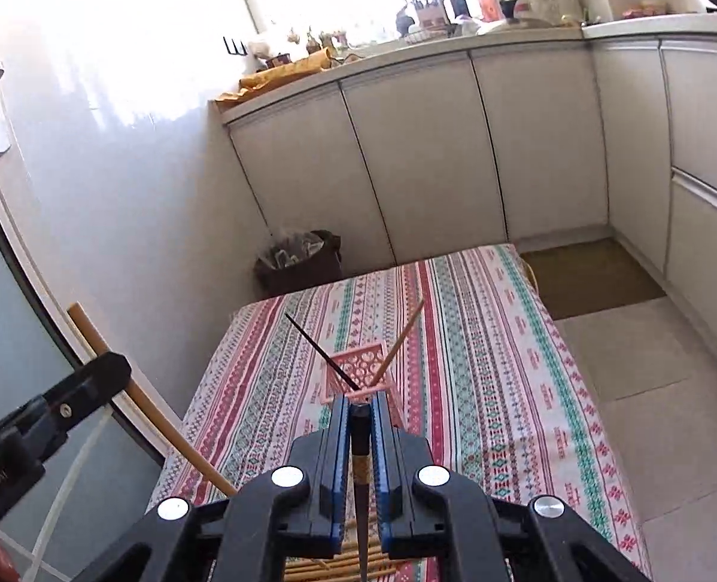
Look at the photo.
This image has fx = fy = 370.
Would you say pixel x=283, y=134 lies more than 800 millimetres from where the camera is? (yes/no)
yes

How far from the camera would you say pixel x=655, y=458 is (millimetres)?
about 485 millimetres

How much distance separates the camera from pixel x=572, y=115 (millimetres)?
about 921 millimetres

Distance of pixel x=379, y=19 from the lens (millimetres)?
about 1355 millimetres

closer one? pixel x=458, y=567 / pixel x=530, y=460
pixel x=458, y=567

